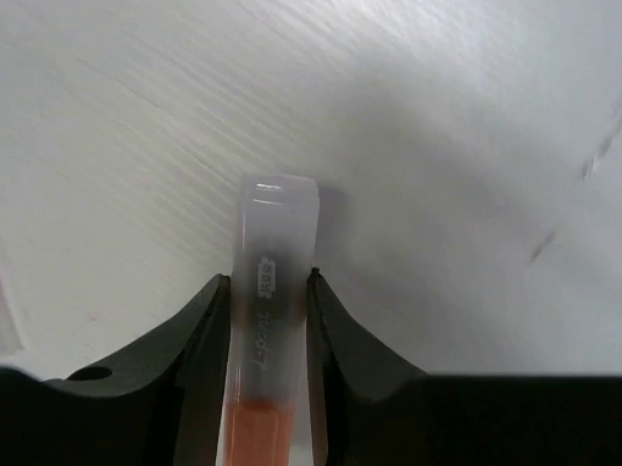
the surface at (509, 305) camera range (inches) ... 7
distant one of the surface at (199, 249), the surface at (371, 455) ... surface at (199, 249)
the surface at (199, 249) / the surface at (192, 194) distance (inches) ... 1
